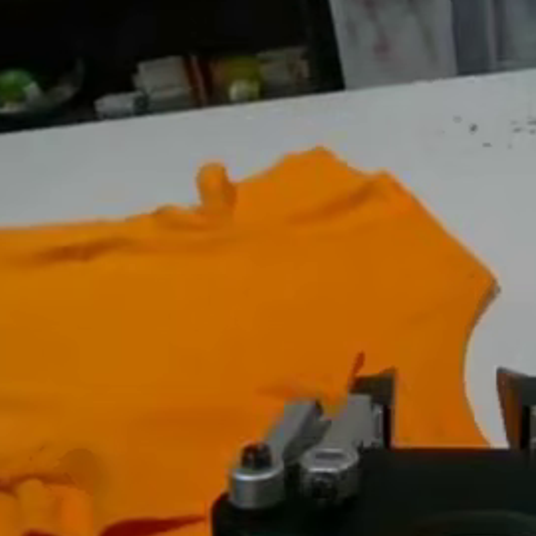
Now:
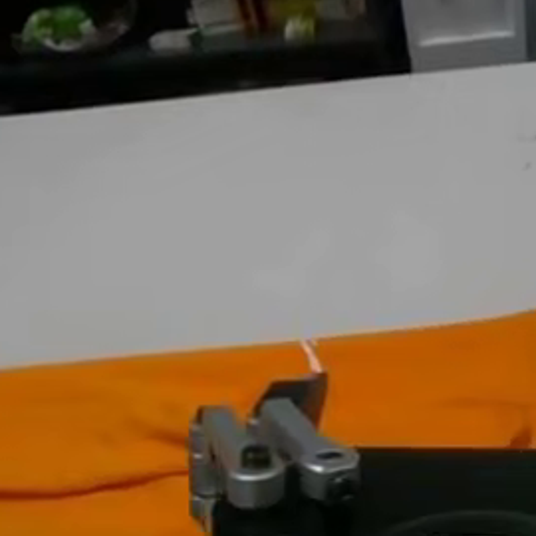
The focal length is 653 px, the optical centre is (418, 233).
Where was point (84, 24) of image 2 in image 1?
[28, 87]
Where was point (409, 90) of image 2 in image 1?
[337, 105]
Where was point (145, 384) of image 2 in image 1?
[54, 335]
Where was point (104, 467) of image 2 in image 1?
[5, 402]
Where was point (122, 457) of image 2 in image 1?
[24, 393]
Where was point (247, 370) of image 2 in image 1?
[155, 318]
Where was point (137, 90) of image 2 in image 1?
hidden
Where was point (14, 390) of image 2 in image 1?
out of view
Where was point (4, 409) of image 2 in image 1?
out of view
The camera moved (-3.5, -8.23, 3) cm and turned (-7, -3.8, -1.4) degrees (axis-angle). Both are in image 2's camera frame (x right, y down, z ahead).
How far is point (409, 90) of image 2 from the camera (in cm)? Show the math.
Same point in image 1: (337, 105)
Lens distortion: small
Without the rotation = (337, 105) rotated by (7, 3.8, 1.4) degrees = (383, 19)
Disparity in y = 19 − 90 = -71 px
Pixels from centre = 19 − 233 = -214 px
Depth = (focal length × move down − pixels from centre × move ahead) ÷ disparity = (653 × (-8.23) − (-214) × 3) ÷ (-71) = (-5374.19 − (-642)) ÷ (-71) = -4732.19 ÷ (-71) = 66.7 cm
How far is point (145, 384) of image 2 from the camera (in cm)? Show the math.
Same point in image 1: (54, 335)
Lens distortion: small
Without the rotation = (54, 335) rotated by (7, 3.8, 1.4) degrees = (111, 244)
Disparity in y = 244 − 384 = -140 px
Pixels from centre = 244 − 233 = 11 px
Depth = (focal length × move down − pixels from centre × move ahead) ÷ disparity = (653 × (-8.23) − 11 × 3) ÷ (-140) = (-5374.19 − 33) ÷ (-140) = -5407.19 ÷ (-140) = 38.6 cm
